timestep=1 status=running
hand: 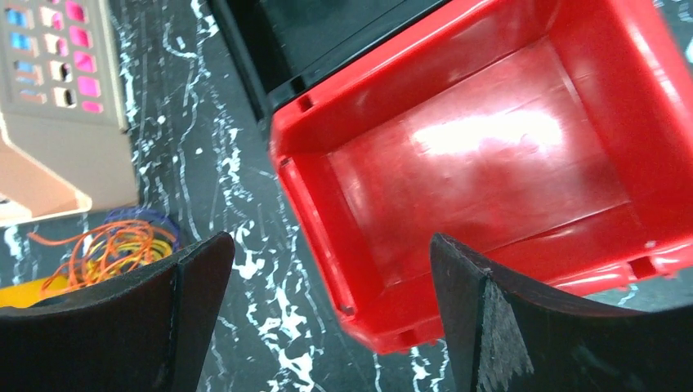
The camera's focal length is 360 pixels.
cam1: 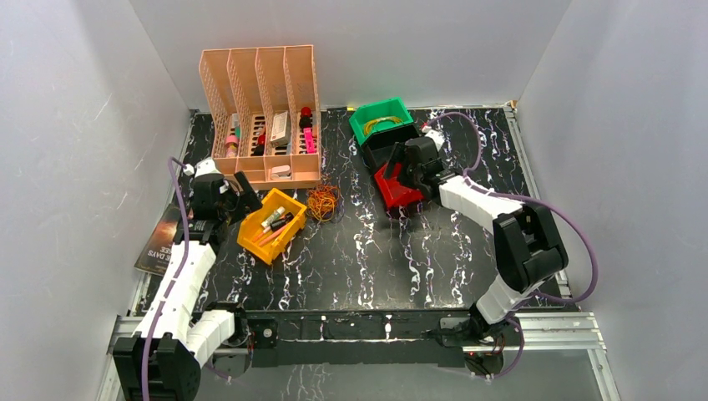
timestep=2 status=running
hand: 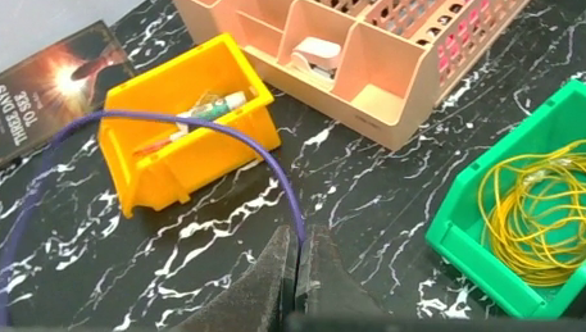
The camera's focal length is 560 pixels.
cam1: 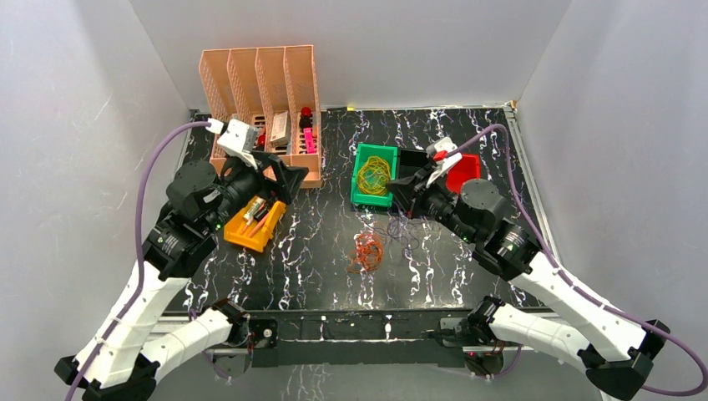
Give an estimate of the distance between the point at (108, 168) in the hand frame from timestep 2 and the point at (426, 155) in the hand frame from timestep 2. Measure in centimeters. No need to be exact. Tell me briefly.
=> Roughly 35 cm.
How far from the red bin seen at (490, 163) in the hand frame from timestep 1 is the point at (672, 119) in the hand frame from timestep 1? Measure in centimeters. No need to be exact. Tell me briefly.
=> Straight line: 9 cm.
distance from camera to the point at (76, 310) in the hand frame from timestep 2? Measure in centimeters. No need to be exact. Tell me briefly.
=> Depth: 54 cm.
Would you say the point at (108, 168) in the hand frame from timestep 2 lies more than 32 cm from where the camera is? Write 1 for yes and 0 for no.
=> 1
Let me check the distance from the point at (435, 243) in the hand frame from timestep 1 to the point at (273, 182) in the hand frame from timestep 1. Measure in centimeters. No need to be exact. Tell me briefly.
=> Best guess: 16 cm.
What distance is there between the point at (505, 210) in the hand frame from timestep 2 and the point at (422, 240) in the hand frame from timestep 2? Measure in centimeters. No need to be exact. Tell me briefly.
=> It's about 8 cm.
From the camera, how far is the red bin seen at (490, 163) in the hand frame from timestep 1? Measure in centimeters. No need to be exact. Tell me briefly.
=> 20 cm, roughly.
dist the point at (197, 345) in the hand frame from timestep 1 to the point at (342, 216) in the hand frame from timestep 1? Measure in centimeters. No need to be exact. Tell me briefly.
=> It's about 12 cm.
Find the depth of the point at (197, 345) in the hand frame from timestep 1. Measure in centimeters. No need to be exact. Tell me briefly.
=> Its depth is about 11 cm.
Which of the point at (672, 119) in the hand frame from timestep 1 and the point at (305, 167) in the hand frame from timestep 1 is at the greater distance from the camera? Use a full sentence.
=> The point at (305, 167) in the hand frame from timestep 1 lies farther out.
